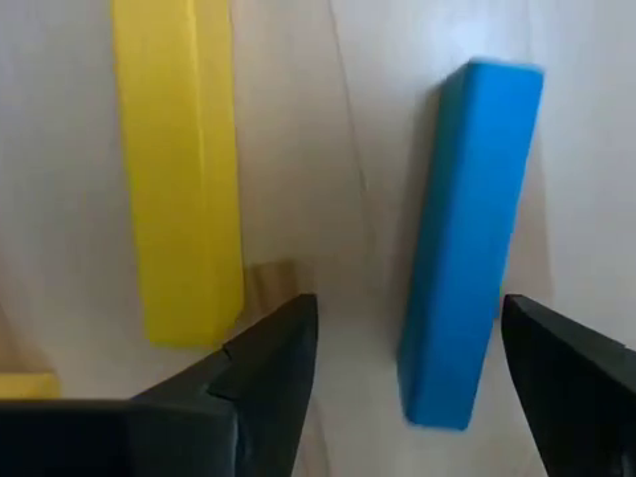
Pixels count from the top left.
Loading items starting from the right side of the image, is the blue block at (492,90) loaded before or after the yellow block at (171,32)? before
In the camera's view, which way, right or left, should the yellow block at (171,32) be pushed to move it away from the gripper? left
